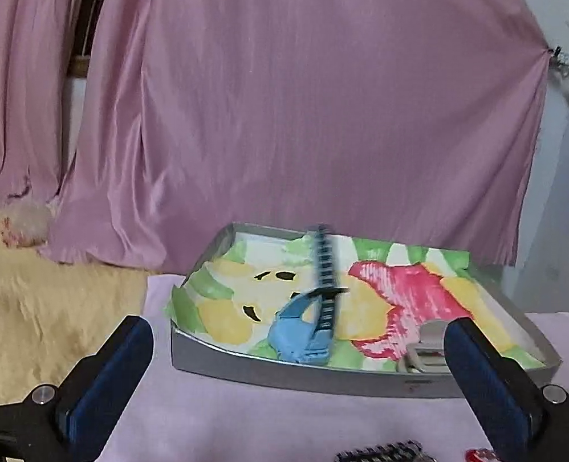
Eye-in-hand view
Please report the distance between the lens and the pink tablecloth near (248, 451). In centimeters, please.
about 18.0 centimeters
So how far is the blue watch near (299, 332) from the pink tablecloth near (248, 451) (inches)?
about 4.0 inches
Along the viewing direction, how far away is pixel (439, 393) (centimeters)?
about 23.1 centimeters
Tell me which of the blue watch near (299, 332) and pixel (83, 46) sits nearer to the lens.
the blue watch near (299, 332)
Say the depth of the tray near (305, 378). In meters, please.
about 0.226 meters
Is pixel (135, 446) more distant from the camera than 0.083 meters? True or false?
true
